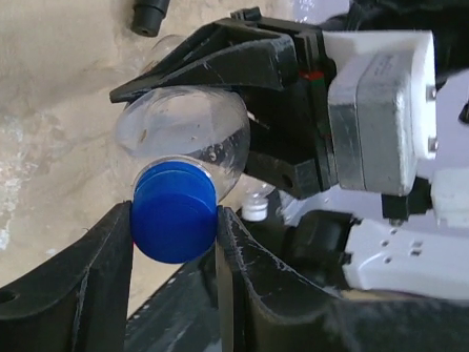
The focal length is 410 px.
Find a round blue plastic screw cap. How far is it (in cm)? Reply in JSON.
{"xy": [174, 211], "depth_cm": 13.0}
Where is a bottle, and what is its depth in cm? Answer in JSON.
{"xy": [181, 143], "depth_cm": 18.2}
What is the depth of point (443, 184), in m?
0.144
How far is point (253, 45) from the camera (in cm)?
18.2
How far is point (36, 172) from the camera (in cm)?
31.5
